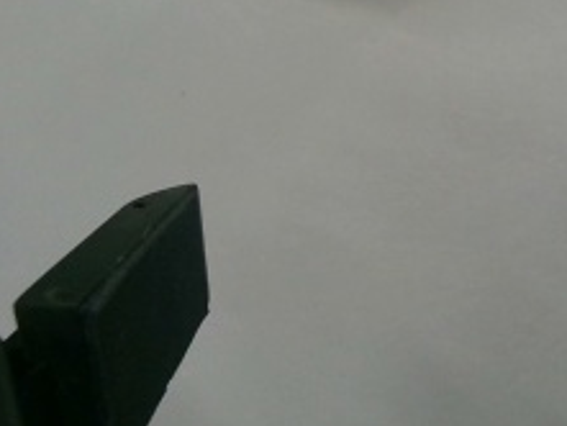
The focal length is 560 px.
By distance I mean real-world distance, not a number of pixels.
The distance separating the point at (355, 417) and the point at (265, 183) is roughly 3.4 inches.
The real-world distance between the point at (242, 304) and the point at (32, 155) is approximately 4.5 inches.
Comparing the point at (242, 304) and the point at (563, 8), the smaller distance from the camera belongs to the point at (242, 304).
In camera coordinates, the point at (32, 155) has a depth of 9.3 inches.
